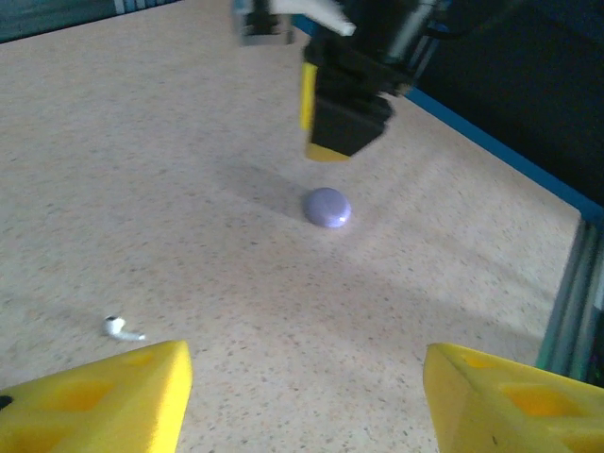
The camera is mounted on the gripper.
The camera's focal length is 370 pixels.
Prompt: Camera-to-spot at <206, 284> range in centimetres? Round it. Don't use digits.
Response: thirty-three centimetres

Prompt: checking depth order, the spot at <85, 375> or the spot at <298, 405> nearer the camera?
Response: the spot at <85, 375>

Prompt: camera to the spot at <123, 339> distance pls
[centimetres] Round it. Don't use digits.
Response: twenty-nine centimetres

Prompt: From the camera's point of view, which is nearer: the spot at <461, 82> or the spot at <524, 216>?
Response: the spot at <524, 216>

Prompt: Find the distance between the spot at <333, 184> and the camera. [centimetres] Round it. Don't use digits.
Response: forty-four centimetres

